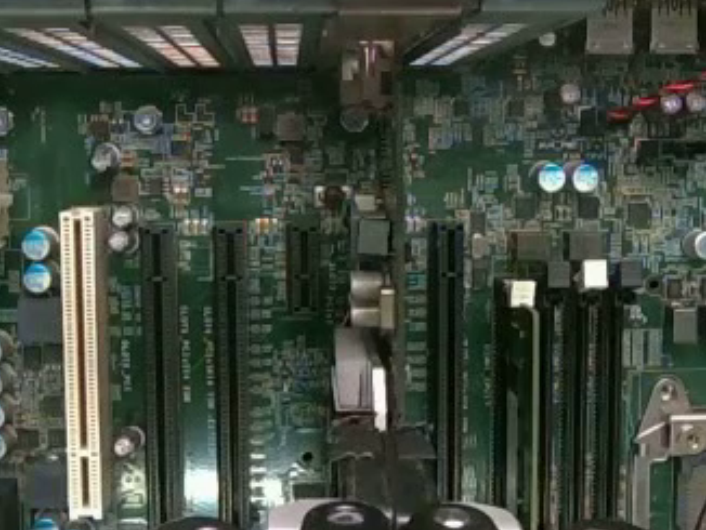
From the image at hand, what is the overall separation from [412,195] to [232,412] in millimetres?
81

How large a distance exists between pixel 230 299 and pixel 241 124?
1.96 inches

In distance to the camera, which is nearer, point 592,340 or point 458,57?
point 458,57

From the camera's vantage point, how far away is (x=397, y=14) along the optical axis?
13.2 cm

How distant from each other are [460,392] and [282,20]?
5.61 inches

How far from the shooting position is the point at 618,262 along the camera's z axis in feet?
0.78

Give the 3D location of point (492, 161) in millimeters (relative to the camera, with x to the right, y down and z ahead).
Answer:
(40, -30, 246)

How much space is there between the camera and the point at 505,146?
0.24m

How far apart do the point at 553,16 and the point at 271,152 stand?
116 mm

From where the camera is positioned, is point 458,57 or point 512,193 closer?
point 458,57

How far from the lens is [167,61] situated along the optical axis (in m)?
0.21

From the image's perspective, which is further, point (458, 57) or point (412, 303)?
point (412, 303)

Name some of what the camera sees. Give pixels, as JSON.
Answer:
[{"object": "gpu", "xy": [362, 390]}]

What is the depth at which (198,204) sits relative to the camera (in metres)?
0.24

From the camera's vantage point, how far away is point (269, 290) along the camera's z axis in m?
0.25

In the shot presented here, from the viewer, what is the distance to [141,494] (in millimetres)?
249

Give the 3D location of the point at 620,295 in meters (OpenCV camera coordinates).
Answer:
(0.074, 0.008, 0.239)

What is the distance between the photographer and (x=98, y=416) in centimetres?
23.4
